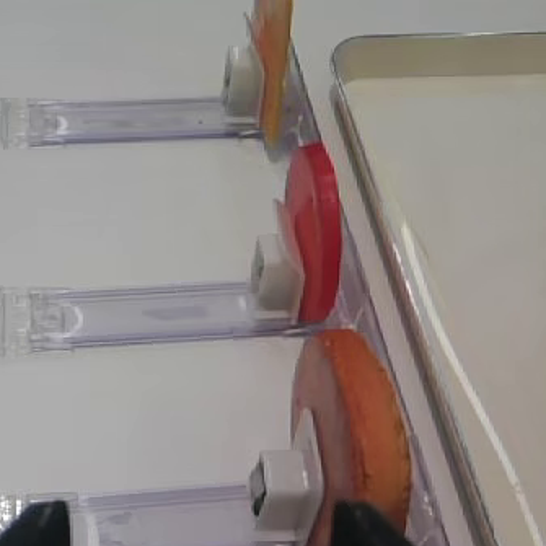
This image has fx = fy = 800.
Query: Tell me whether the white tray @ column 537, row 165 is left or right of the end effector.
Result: right
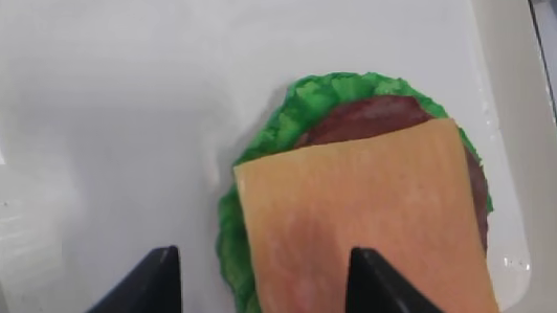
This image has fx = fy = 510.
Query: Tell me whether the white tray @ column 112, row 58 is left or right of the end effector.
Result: left
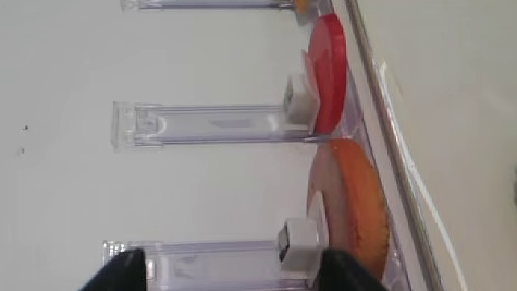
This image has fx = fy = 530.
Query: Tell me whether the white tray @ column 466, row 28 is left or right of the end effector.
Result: right
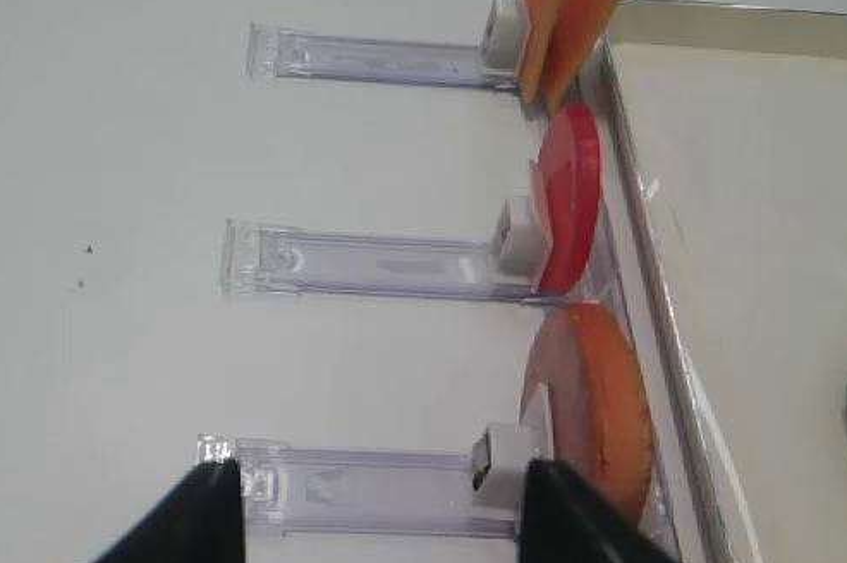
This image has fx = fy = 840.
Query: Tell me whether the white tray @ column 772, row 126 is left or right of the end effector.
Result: right
